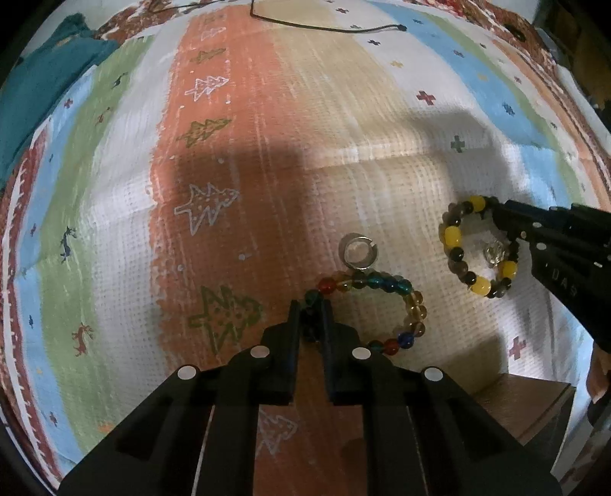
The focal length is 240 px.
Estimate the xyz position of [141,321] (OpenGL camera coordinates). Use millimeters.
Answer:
(-103, -43, -113)

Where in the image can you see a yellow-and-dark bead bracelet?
(455,244)

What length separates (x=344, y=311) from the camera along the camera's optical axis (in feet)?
0.404

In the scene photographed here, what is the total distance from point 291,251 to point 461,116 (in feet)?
0.650

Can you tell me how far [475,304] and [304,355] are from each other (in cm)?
11.5

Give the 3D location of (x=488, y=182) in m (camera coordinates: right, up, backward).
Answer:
(0.145, 0.056, -0.144)

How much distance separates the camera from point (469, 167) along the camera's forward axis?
5.73 inches

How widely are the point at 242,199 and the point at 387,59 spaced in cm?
21.5

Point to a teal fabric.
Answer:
(42, 88)

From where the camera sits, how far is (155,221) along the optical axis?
127mm

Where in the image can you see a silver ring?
[358,253]

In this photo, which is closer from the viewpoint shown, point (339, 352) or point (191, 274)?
point (339, 352)

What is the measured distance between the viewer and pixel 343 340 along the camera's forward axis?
8.8cm

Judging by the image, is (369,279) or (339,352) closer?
(339,352)

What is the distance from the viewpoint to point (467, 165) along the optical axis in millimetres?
146

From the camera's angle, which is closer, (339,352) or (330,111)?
(339,352)

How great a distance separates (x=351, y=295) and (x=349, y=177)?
0.237 feet

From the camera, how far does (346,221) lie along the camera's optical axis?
13.4 cm

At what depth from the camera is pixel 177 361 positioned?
108 mm

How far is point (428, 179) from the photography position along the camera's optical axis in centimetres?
14.2
